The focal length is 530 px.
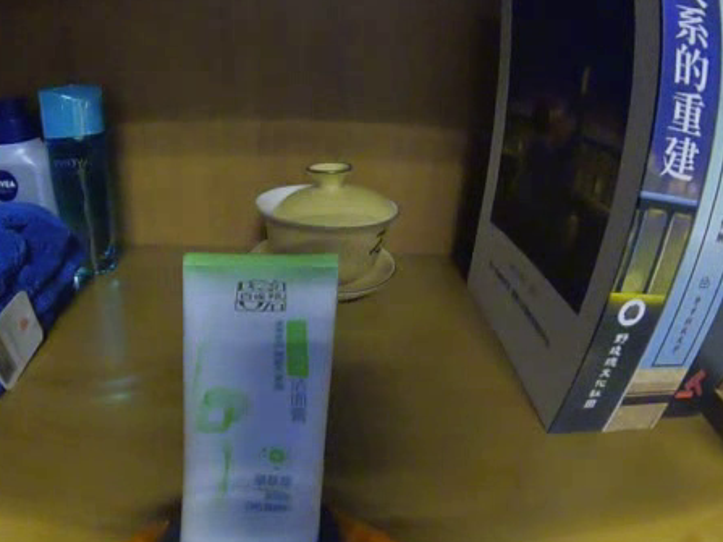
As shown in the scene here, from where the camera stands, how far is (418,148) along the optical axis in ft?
1.20

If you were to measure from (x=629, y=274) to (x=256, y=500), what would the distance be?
0.516 feet

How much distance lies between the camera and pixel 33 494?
0.15m

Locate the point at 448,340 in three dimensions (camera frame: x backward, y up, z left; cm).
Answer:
(-29.2, -4.3, -5.0)

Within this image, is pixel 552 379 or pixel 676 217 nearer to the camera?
pixel 676 217

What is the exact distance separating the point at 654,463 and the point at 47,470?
0.862ft

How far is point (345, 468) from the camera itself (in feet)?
0.63

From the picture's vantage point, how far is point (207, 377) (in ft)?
0.37

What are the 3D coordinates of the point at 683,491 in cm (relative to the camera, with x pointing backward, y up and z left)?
(-18.7, -10.5, -15.3)

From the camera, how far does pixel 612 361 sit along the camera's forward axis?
203 millimetres

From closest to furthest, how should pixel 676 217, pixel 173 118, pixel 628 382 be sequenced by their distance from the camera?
pixel 676 217 → pixel 628 382 → pixel 173 118

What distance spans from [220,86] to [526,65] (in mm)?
197

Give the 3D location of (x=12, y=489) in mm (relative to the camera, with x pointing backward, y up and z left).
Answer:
(-150, -94, 127)

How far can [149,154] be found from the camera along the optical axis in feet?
1.14

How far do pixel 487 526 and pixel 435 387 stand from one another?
0.09m

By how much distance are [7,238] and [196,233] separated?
0.534 ft

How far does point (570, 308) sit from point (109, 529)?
8.16 inches

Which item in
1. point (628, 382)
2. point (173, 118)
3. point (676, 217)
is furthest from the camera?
point (173, 118)

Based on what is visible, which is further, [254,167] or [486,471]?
[254,167]

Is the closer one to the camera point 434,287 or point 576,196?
point 576,196

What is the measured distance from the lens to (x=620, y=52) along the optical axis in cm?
16.9

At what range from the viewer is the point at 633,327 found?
195 mm

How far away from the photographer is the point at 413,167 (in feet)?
1.22
